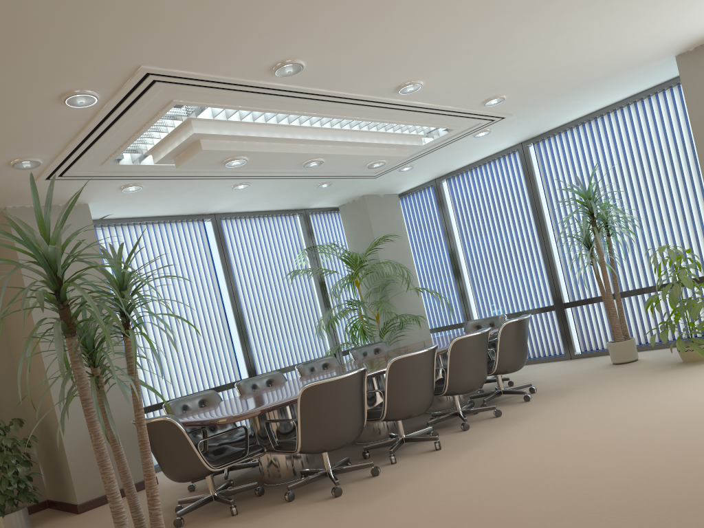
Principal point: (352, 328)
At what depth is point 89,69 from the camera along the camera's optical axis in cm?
362

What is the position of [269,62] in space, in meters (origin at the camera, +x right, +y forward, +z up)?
(-0.56, 4.10, 1.80)

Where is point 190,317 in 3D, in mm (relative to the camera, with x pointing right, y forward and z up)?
(-2088, 7819, 145)

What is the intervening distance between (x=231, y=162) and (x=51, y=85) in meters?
1.85

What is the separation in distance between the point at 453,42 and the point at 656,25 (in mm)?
1967

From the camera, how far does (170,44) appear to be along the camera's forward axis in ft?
11.7

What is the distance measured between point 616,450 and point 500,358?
2247 millimetres

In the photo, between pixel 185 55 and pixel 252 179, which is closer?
pixel 185 55

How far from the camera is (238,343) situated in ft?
26.9

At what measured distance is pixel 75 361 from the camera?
2.41 meters

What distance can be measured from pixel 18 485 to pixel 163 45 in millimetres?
4203

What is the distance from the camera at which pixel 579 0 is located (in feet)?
14.0

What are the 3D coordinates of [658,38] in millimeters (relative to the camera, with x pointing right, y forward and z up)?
(2741, 5413, 2592)

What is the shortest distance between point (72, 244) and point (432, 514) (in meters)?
4.67

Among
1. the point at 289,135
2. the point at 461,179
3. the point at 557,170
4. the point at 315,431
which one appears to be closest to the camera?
the point at 315,431

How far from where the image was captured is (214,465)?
4536 millimetres

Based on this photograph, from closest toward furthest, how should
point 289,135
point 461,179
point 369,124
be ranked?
1. point 289,135
2. point 369,124
3. point 461,179

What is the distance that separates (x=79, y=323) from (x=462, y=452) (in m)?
3.23

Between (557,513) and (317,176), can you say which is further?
(317,176)

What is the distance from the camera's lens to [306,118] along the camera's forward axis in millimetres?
5413

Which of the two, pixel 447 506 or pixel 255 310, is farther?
pixel 255 310

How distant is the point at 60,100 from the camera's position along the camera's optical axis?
3.93m

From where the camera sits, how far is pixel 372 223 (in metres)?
9.32
